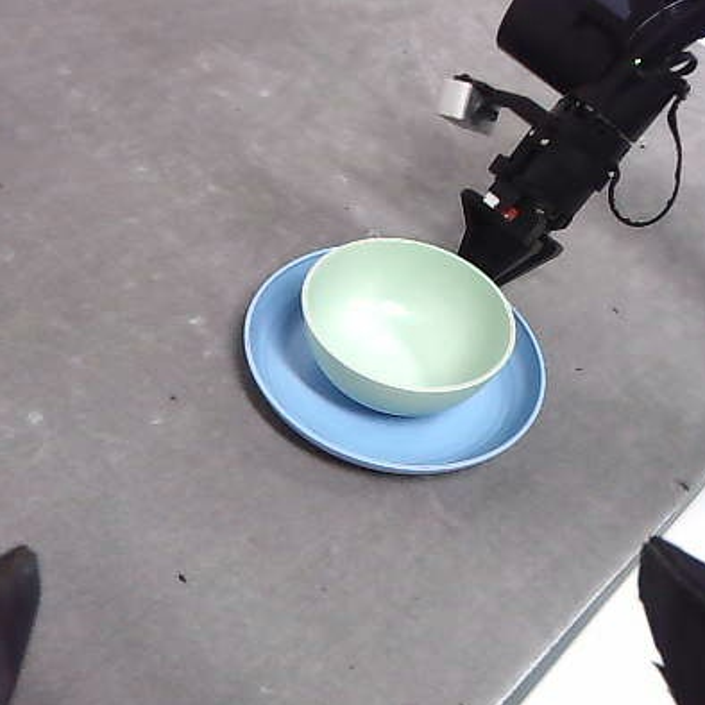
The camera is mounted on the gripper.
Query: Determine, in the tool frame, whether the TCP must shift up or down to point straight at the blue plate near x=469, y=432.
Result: Down.
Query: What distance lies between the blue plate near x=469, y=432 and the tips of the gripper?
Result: 40.1 centimeters.
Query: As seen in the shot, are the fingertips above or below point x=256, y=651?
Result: Above.
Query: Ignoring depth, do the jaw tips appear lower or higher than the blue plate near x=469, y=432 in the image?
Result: Lower.
